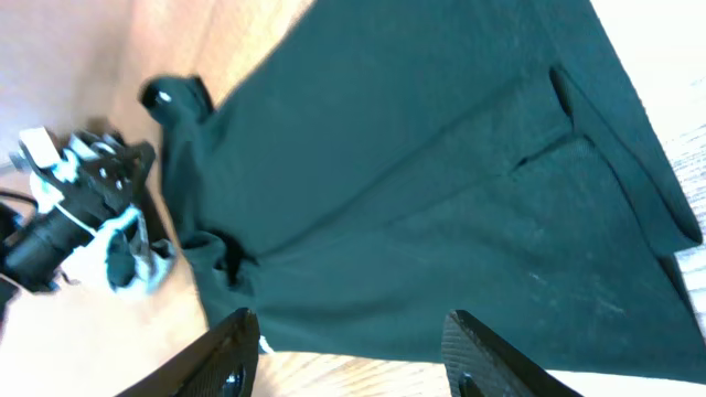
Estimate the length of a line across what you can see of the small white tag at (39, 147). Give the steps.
Real size ≈ 4.7 cm
Endpoints: (30, 129), (49, 166)
Apparent size = √((49 − 30)² + (166 − 129)²) = 42 px
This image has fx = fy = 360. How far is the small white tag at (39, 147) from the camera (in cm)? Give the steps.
Distance from the camera = focal length × real size ÷ apparent size = 360 × 4.7 ÷ 42 = 40.3 cm
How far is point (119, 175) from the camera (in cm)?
41.8
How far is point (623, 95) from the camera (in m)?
0.18
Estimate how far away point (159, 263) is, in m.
0.66
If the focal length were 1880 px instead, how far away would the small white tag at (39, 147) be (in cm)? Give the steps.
Distance from the camera = focal length × real size ÷ apparent size = 1880 × 4.7 ÷ 42 = 210.4 cm
